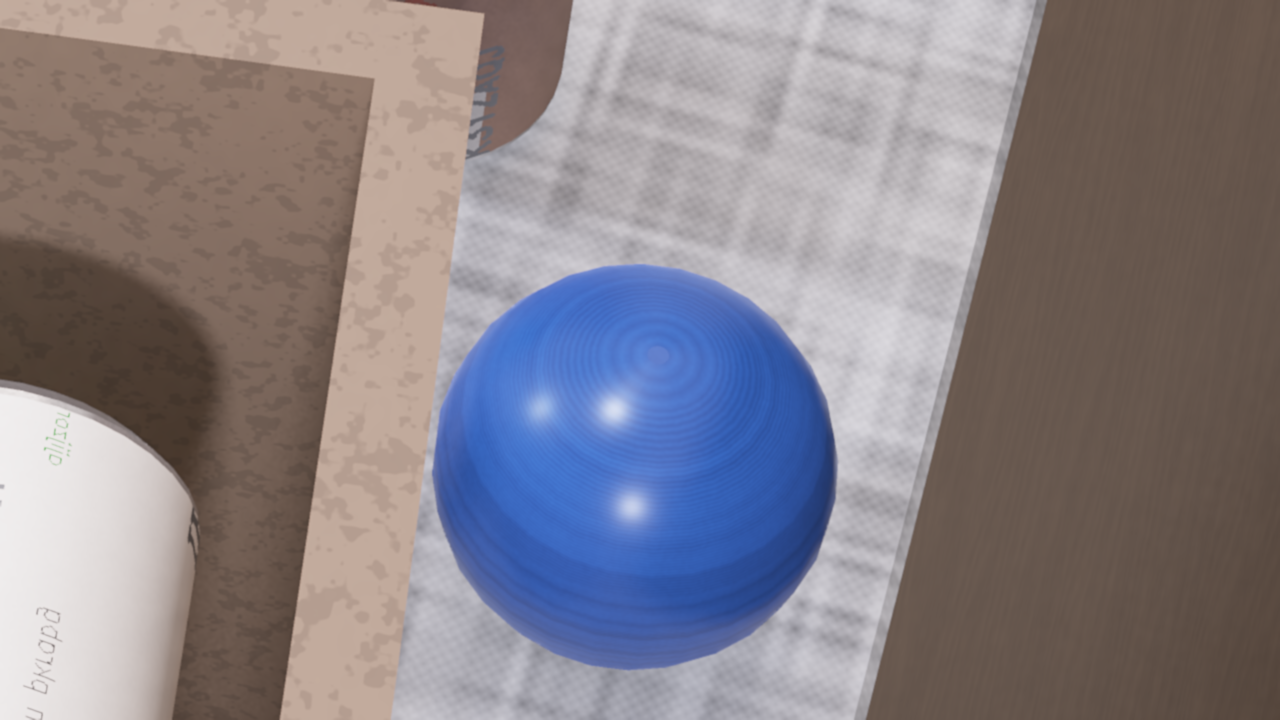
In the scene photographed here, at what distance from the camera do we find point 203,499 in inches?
25.57

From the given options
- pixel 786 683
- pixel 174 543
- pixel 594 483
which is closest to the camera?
pixel 174 543

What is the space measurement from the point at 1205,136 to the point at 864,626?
3.507 ft

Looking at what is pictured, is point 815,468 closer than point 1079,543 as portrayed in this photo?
Yes

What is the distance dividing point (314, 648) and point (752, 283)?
0.313m

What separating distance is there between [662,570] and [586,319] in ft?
0.139

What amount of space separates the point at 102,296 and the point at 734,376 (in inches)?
6.00

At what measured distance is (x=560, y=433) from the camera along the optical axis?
0.730m

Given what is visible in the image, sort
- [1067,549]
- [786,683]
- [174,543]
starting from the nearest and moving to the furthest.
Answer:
1. [174,543]
2. [786,683]
3. [1067,549]

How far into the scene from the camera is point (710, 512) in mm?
730

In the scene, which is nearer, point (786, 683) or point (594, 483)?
point (594, 483)

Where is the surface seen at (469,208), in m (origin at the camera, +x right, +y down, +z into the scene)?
(-0.031, -0.027, 0.826)

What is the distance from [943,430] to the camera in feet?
5.709

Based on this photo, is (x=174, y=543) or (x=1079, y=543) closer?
(x=174, y=543)

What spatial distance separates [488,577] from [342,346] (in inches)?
8.09

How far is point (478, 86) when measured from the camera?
808mm

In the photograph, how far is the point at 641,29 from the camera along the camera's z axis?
853mm

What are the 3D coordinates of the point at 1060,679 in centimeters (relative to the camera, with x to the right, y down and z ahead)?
(15.4, 11.7, 168.6)

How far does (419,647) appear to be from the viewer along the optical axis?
77.5cm

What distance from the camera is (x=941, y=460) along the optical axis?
173.3 centimetres

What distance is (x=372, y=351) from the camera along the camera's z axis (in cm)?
54.3

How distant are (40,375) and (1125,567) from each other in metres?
1.122

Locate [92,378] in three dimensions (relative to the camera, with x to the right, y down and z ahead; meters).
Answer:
(-0.074, 0.003, 0.626)
